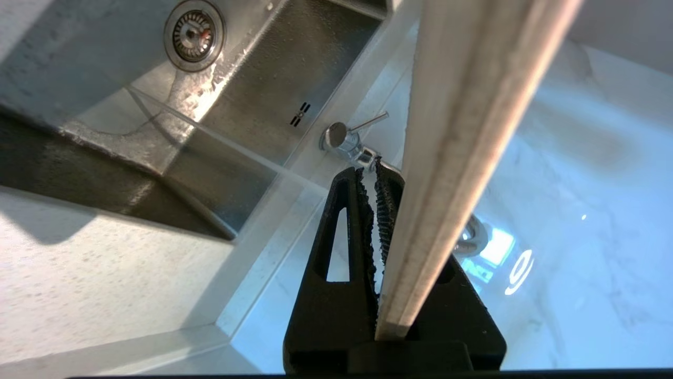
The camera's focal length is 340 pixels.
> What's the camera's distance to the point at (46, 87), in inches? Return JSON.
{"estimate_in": 9.8}
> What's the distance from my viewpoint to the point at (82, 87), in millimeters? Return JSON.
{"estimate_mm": 268}
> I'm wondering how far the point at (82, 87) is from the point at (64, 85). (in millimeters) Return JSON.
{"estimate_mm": 13}
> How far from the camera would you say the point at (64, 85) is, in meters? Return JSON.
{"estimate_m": 0.256}
